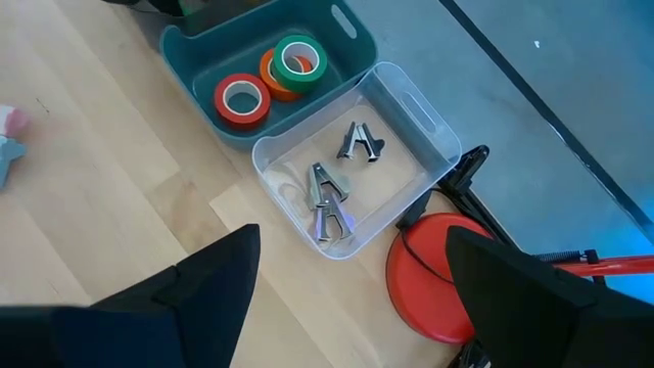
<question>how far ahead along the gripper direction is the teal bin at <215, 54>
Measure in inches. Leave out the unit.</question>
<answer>12.7</answer>
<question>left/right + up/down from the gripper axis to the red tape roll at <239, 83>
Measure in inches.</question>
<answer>4.3 left, 1.1 up</answer>
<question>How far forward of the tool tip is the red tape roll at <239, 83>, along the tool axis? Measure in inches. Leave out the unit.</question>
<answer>11.8</answer>
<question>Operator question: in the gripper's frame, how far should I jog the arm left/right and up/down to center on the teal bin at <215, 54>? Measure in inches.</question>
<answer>5.5 left, 2.4 up</answer>
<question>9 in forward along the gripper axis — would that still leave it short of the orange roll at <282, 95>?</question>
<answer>yes</answer>
